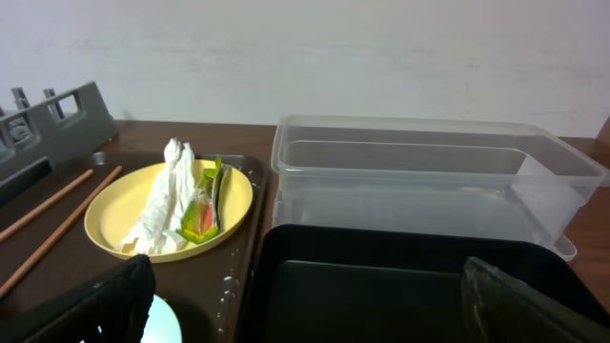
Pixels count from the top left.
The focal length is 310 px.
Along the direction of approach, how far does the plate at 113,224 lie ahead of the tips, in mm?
about 217 millimetres

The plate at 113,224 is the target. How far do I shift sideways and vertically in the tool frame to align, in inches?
left 8 inches; down 5 inches

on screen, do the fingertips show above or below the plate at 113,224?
below

